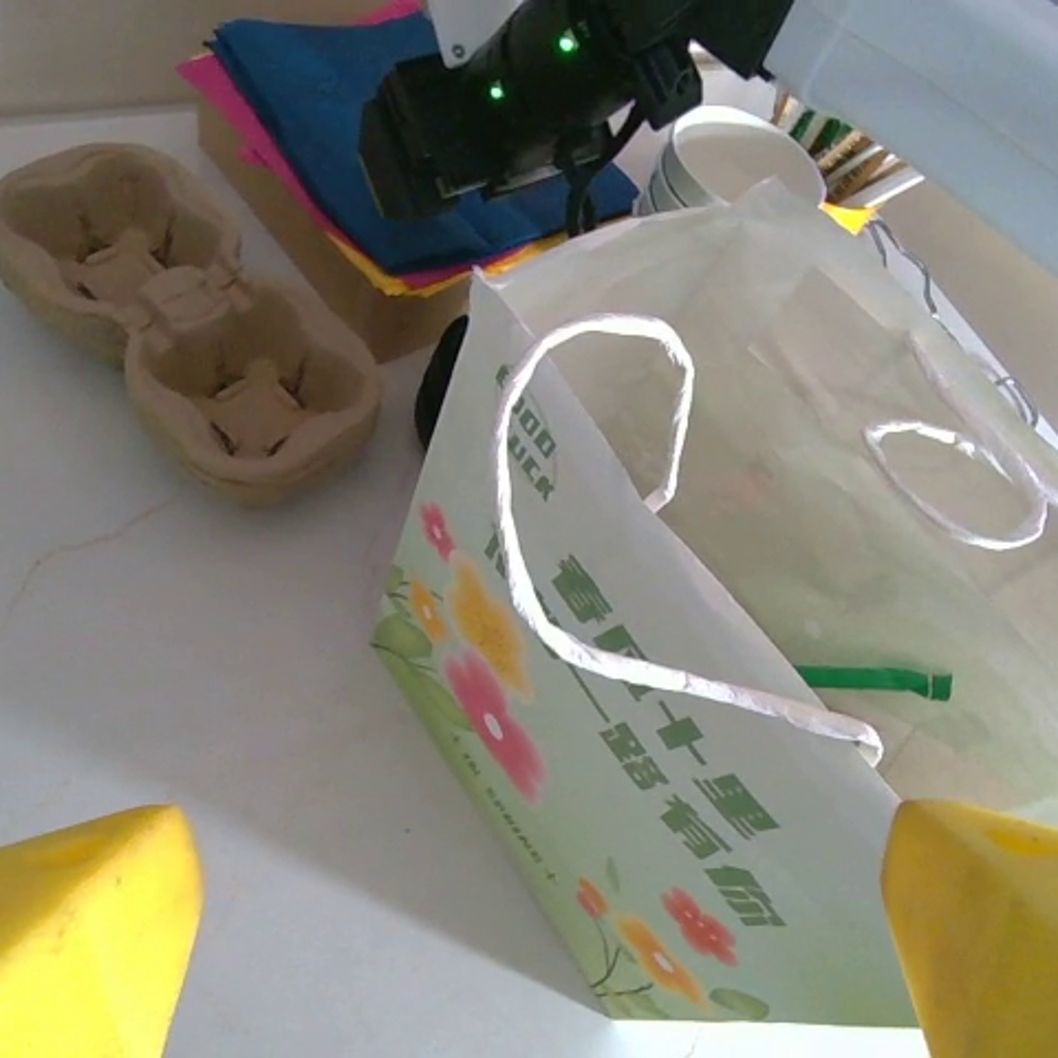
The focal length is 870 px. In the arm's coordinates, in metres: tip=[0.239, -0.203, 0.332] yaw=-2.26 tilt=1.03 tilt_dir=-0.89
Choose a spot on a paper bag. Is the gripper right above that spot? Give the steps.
Paper bag: pixel (702, 728)
Where the gripper would land: (302, 1003)
Offset right in the image: about 0.072 m
Offset up in the image: about 0.051 m
Image right, in the arm's axes = (cos(yaw), sin(yaw)) = (cos(-2.26), sin(-2.26)) = (-0.636, -0.772)
Image up, in the arm's axes = (-sin(yaw), cos(yaw)) = (0.772, -0.636)
Move = offset right * image right + offset up * image up = 0.072 * (-0.636, -0.772) + 0.051 * (0.772, -0.636) = (-0.006, -0.088) m
Target = tip + move = (0.239, -0.203) + (-0.006, -0.088) = (0.233, -0.291) m
Length of the move = sqrt((-0.006)^2 + (-0.088)^2) = 0.088 m
Lined up (within 0.02 m)? 0.088 >= 0.02, so no
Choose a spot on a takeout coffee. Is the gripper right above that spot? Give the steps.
Takeout coffee: pixel (737, 153)
Where the gripper would land: (302, 1003)
Offset right in the image: about 0.161 m
Offset up in the image: about 0.384 m
Image right, in the arm's axes = (cos(yaw), sin(yaw)) = (cos(-2.26), sin(-2.26)) = (-0.636, -0.772)
Image up, in the arm's axes = (-sin(yaw), cos(yaw)) = (0.772, -0.636)
Move = offset right * image right + offset up * image up = 0.161 * (-0.636, -0.772) + 0.384 * (0.772, -0.636) = (0.194, -0.369) m
Target = tip + move = (0.239, -0.203) + (0.194, -0.369) = (0.433, -0.572) m
Length of the move = sqrt(0.194^2 + (-0.369)^2) = 0.417 m
Lined up (within 0.02 m)? 0.417 >= 0.02, so no
